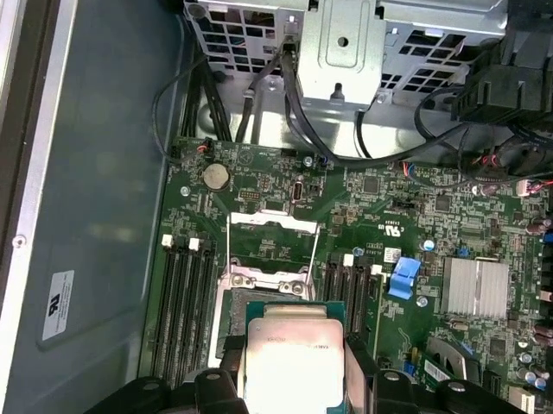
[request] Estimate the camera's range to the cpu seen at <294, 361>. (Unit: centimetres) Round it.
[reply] roughly 15 centimetres
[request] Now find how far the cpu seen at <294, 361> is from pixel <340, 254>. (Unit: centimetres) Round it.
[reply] roughly 12 centimetres
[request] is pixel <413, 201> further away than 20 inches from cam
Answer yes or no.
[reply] no
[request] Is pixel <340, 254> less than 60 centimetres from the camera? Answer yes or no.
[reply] yes
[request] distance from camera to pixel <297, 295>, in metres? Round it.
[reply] roughly 0.26 metres
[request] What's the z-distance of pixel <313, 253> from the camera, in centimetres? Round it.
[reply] roughly 25 centimetres
